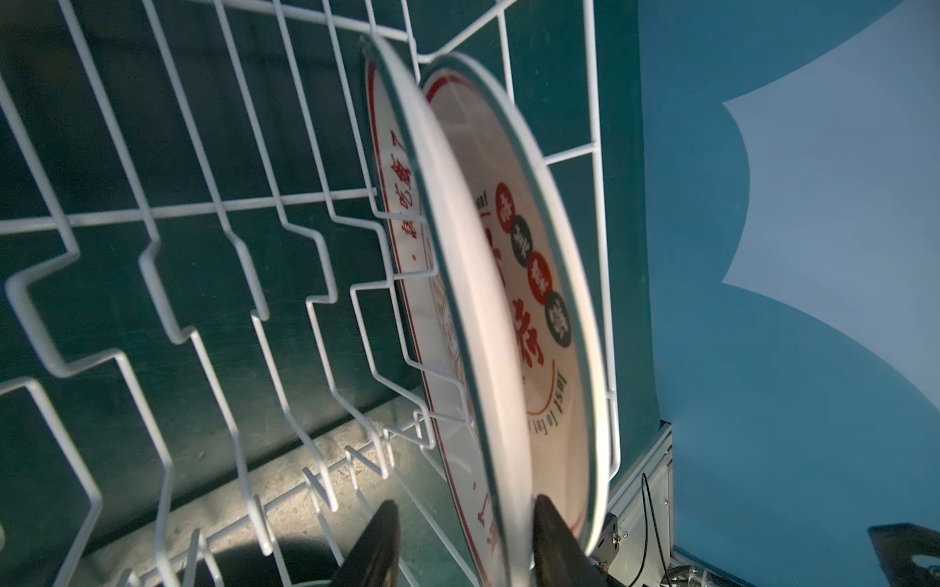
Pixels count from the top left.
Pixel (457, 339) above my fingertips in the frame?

Yes.

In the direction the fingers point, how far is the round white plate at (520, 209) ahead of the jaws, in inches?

Around 1.3 inches.

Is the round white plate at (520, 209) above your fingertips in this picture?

Yes.

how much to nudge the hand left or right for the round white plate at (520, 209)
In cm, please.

Right: 1.7 centimetres.

